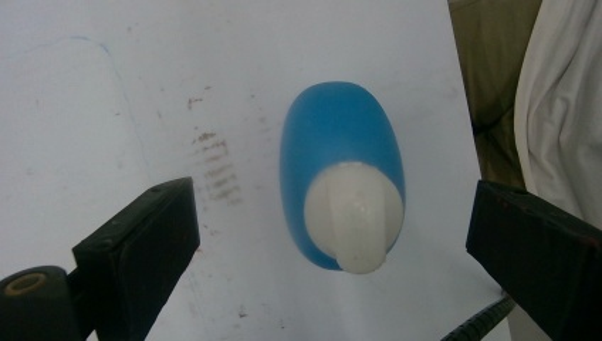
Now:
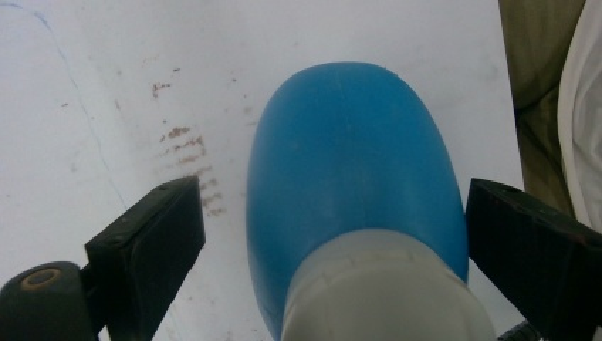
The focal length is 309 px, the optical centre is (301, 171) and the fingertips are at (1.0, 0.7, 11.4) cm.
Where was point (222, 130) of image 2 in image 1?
[241, 135]
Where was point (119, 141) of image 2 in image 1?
[159, 143]
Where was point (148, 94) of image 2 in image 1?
[184, 106]
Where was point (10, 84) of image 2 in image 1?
[76, 98]
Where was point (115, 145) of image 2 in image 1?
[155, 146]
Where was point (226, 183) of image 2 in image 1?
[243, 178]
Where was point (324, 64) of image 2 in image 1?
[325, 83]
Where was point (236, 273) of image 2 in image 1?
[250, 254]
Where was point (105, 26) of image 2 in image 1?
[154, 53]
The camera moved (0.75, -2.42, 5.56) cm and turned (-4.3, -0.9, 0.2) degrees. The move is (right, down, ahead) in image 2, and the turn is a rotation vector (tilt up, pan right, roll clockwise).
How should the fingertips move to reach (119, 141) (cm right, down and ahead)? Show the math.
Same point in image 1: (159, 143)
Lens distortion: small
Without the rotation = (159, 143) rotated by (4.3, 0.9, -0.2) degrees = (163, 120)
Disparity in x = 163 - 119 = 44 px
Pixels from centre = 163 - 301 = -138 px
Depth = (focal length · move right - pixels from centre · move ahead) / disparity = (309 · 0.75 - (-138) · 5.56) / 44 = (231.75 - (-767.28)) / 44 = 999.03 / 44 = 22.7 cm
Right of the camera = (x - centre x) · depth / focal length = (119 - 301) · 22.7 / 309 = -13.4 cm
Down from the camera = (y - centre y) · depth / focal length = (141 - 171) · 22.7 / 309 = -2.2 cm
Offset = (right, down, depth) - fingertips = (-13.4, -2.2, 22.7) - (1.0, 0.7, 11.4) = (-14.4, -2.9, 11.3) cm
Would closing now pinch that exact spot? no
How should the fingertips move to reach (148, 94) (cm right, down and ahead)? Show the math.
Same point in image 1: (184, 106)
Lens distortion: small
Without the rotation = (184, 106) rotated by (4.3, 0.9, -0.2) degrees = (187, 82)
Disparity in x = 187 - 148 = 39 px
Pixels from centre = 187 - 301 = -114 px
Depth = (focal length · move right - pixels from centre · move ahead) / disparity = (309 · 0.75 - (-114) · 5.56) / 39 = (231.75 - (-633.84)) / 39 = 865.59 / 39 = 22.2 cm
Right of the camera = (x - centre x) · depth / focal length = (148 - 301) · 22.2 / 309 = -11.0 cm
Down from the camera = (y - centre y) · depth / focal length = (94 - 171) · 22.2 / 309 = -5.5 cm
Offset = (right, down, depth) - fingertips = (-11.0, -5.5, 22.2) - (1.0, 0.7, 11.4) = (-12.0, -6.2, 10.8) cm
Would closing now pinch that exact spot? no
